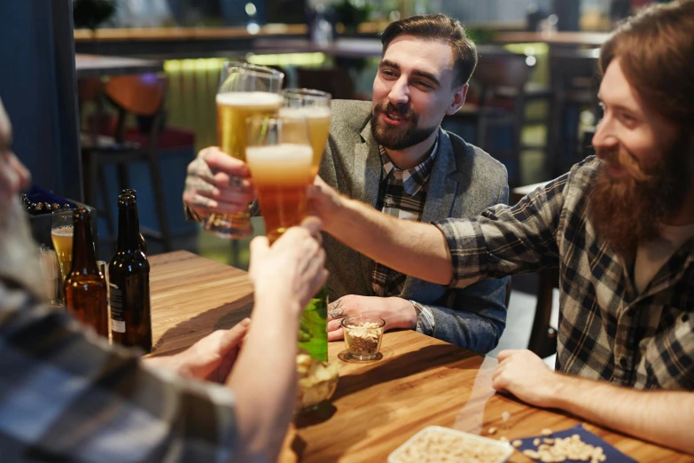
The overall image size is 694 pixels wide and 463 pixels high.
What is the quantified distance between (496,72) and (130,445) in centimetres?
602

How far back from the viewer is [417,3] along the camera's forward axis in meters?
10.4

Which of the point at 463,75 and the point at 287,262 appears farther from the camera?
the point at 463,75

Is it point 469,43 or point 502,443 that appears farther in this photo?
point 469,43

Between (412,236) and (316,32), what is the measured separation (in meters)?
6.53

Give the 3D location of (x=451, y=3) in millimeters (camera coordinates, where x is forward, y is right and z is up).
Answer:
(11273, 1530, 3325)

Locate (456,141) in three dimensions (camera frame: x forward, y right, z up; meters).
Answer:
(2.20, 0.31, 0.26)

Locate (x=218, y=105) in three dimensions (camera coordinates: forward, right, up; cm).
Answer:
(129, -22, 21)

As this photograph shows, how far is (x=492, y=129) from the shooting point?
25.9 ft

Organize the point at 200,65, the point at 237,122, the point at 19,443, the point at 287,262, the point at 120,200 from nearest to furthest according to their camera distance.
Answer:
the point at 19,443, the point at 287,262, the point at 237,122, the point at 120,200, the point at 200,65

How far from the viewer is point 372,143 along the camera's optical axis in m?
2.19

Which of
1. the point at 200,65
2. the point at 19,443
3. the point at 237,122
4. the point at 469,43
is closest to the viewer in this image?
the point at 19,443

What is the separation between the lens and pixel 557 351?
1.65 metres

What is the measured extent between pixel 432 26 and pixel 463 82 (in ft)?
0.69

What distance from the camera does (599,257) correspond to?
1524mm

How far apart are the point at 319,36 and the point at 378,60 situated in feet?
2.25

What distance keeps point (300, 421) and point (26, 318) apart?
0.60 metres

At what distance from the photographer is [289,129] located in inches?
45.0

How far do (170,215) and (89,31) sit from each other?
7.94 feet

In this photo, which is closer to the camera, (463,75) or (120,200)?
(120,200)

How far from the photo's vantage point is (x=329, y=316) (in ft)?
5.82

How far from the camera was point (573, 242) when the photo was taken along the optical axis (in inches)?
62.5

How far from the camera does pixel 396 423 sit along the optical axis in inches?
50.1
